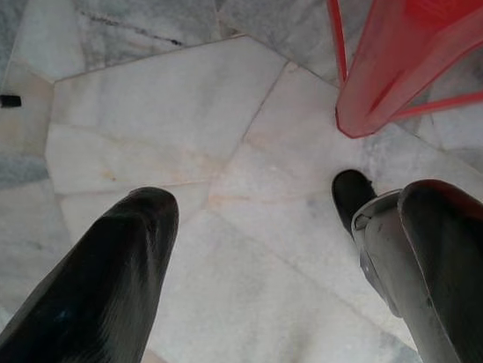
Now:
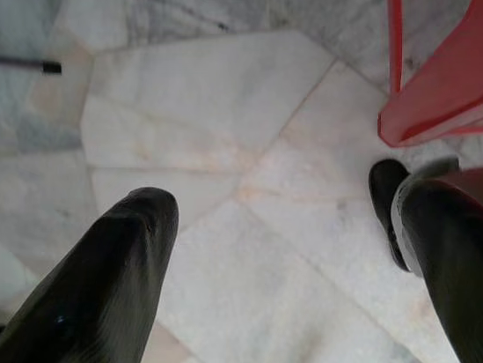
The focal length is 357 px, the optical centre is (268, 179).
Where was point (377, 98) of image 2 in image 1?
[332, 93]
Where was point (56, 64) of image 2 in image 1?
[15, 98]
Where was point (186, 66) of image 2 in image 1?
[145, 84]
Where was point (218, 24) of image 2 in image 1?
[171, 40]
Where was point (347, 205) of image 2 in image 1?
[317, 201]
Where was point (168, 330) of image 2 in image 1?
[155, 353]
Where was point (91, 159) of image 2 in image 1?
[59, 187]
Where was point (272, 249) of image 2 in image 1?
[249, 254]
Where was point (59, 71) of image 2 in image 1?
[19, 104]
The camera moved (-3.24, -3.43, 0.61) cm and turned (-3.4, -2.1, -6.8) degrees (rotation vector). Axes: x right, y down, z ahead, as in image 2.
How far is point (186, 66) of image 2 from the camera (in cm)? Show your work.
Same point in image 1: (145, 84)
Lens distortion: small
Without the rotation = (145, 84) rotated by (3.4, 2.1, 6.8) degrees = (171, 49)
Disparity in y = 49 − 66 = -17 px
Pixels from centre = 49 − 179 = -130 px
Depth = (focal length × move down − pixels from centre × move ahead) ÷ disparity = (357 × (-3.43) − (-130) × 0.61) ÷ (-17) = (-1224.51 − (-79.3)) ÷ (-17) = -1145.21 ÷ (-17) = 67.4 cm
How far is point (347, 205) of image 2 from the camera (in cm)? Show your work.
Same point in image 1: (317, 201)
Lens distortion: small
Without the rotation = (317, 201) rotated by (3.4, 2.1, 6.8) degrees = (329, 186)
Disparity in y = 186 − 205 = -19 px
Pixels from centre = 186 − 179 = 7 px
Depth = (focal length × move down − pixels from centre × move ahead) ÷ disparity = (357 × (-3.43) − 7 × 0.61) ÷ (-19) = (-1224.51 − 4.27) ÷ (-19) = -1228.78 ÷ (-19) = 64.7 cm
